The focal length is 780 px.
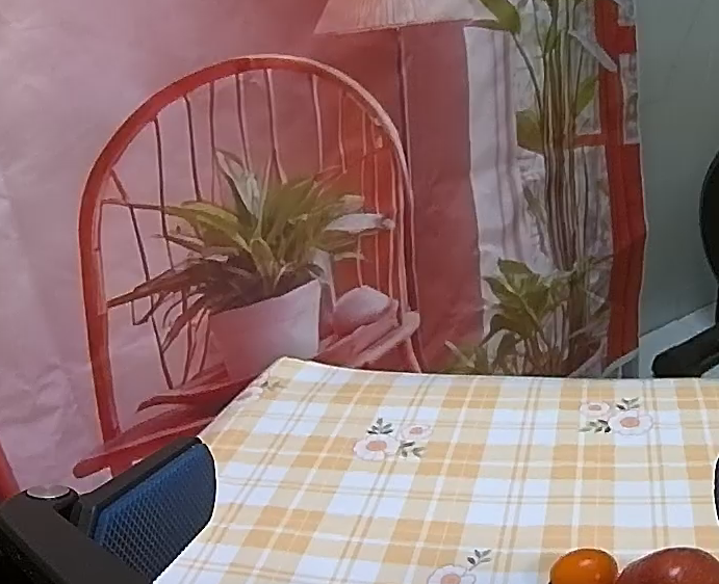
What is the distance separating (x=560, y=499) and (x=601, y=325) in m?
0.726

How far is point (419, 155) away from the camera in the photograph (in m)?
0.913

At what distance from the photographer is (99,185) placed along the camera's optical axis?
678mm

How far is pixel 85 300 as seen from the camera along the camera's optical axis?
0.697m

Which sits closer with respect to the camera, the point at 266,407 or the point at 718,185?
the point at 266,407

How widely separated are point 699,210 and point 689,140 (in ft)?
0.555

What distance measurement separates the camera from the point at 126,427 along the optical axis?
0.755 meters

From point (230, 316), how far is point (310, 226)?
0.430 ft

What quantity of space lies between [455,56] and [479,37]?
4.7 centimetres

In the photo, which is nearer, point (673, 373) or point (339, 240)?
point (339, 240)

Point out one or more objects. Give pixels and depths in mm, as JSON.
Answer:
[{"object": "orange", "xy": [583, 580], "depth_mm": 424}]

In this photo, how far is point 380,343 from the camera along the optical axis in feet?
3.080

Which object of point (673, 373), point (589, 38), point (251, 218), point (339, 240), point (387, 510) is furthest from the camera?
point (673, 373)

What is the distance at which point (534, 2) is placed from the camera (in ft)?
3.200

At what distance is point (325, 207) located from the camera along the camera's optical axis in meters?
0.842

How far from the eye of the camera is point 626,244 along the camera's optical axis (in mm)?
1205

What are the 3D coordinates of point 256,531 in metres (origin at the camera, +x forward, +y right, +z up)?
(0.550, -0.078, -0.175)

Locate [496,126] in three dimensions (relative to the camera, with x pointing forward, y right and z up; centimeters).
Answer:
(98.2, 17.6, 21.5)
